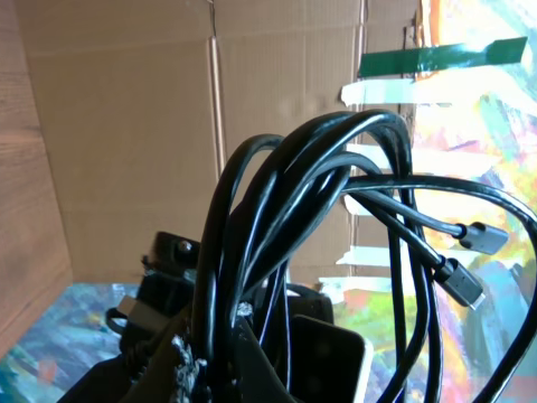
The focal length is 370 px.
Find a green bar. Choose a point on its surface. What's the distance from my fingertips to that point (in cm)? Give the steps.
Where the fingertips would meet: pixel (213, 330), depth ~ 9.5 cm
Green bar: pixel (451, 56), depth ~ 74.0 cm
Forward = object depth - fingertip depth = 74.0 - 9.5 = 64.5 cm
Right of the fingertips ~ 48.2 cm
Down from the fingertips ~ -33.3 cm
Distance = sqrt(forward**2 + right**2 + down**2) = sqrt(64.5**2 + 48.2**2 + (-33.3)**2) = 87.1 cm
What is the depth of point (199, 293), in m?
0.086
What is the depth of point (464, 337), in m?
0.941
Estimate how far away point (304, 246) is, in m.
0.899
